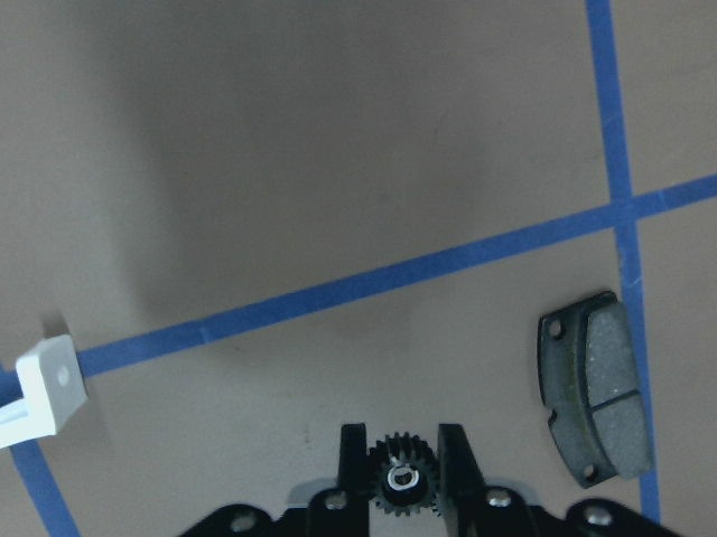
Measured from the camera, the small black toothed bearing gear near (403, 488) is 14.5 cm away.
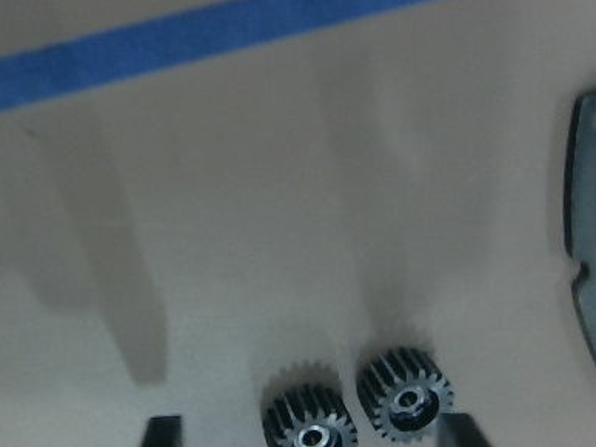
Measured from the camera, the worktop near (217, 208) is 15.5 cm away.
